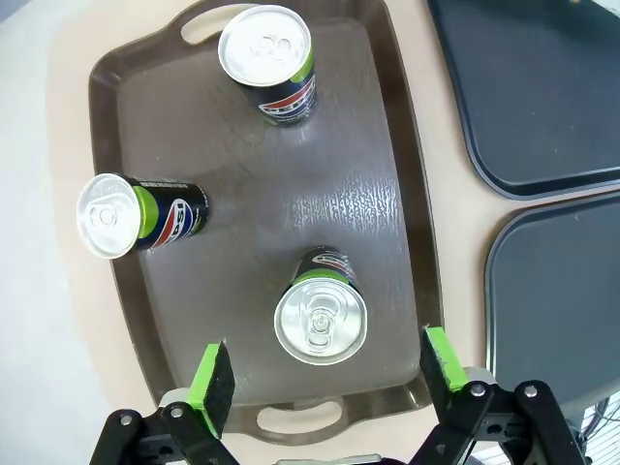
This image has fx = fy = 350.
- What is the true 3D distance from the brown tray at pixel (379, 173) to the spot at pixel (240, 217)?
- about 125 millimeters
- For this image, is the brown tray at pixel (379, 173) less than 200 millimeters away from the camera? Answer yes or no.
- no
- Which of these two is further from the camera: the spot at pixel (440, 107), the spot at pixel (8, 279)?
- the spot at pixel (8, 279)
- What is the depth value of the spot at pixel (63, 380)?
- about 344 millimeters
